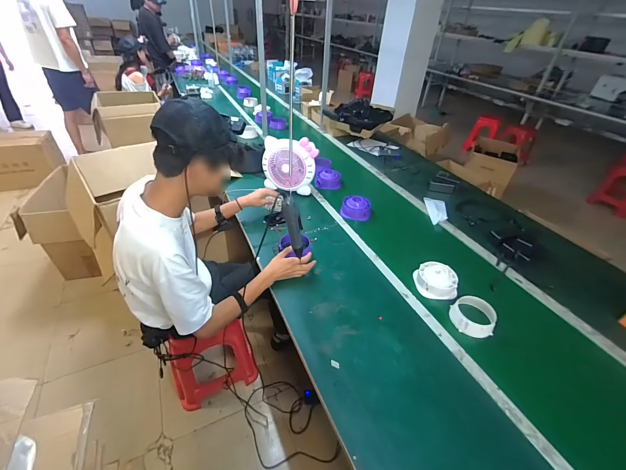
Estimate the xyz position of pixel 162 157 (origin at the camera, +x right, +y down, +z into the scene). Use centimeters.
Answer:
(-40.1, -20.6, 77.7)

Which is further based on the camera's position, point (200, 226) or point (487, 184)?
point (487, 184)

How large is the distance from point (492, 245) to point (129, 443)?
182.1 centimetres

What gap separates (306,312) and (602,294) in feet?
3.334

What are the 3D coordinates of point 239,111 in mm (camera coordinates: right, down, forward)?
(-677, -1142, 2688)

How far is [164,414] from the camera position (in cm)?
140.4

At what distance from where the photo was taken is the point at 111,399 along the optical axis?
1395 mm

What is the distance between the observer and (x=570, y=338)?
993 mm

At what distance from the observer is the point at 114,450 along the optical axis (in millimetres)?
1238

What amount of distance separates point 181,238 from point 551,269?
136.7cm

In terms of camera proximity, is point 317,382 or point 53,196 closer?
point 317,382

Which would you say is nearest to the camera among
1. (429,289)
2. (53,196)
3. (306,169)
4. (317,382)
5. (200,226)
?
(317,382)

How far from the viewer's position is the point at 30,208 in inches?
70.06

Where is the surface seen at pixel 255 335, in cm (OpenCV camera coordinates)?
(-34.8, 60.8, 177.1)

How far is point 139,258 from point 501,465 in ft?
3.268

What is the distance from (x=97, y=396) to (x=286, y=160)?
1.471 m

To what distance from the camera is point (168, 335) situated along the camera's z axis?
46.24 inches

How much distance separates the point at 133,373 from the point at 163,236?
3.755 feet

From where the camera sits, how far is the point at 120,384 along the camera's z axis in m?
1.443

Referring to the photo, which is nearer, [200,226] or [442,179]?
[200,226]

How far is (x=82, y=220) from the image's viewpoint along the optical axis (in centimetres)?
149.6

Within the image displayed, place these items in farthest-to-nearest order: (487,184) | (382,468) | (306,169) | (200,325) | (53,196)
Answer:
1. (487,184)
2. (53,196)
3. (306,169)
4. (200,325)
5. (382,468)

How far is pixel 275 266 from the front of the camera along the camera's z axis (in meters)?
1.000
